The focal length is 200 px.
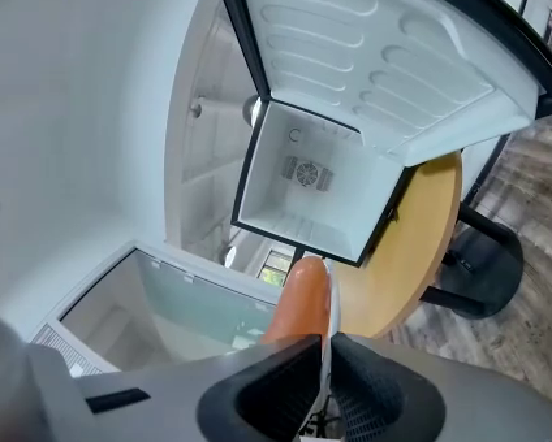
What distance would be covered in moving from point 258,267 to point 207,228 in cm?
127.5

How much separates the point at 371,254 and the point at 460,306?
566 millimetres

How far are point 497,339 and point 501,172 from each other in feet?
3.127

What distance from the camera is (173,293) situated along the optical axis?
1.749 m

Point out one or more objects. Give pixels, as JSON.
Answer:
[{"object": "food", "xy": [301, 299]}]

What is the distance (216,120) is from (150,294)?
296.5 cm

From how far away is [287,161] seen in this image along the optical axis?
74.8 cm

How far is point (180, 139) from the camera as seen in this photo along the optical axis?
5.047ft

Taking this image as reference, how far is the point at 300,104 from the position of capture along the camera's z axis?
422 mm

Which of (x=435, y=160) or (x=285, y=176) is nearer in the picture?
(x=435, y=160)

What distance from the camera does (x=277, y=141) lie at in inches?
26.76

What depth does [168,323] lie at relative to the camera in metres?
1.983

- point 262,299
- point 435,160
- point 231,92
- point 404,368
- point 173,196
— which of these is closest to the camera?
point 404,368

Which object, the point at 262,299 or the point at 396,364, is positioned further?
the point at 262,299

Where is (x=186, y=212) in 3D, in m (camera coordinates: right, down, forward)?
(-1.575, -0.159, 3.505)

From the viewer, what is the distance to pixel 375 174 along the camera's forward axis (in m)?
0.659

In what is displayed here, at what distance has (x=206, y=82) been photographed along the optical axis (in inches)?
106.94

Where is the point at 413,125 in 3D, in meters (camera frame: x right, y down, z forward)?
(0.261, -0.201, 0.311)
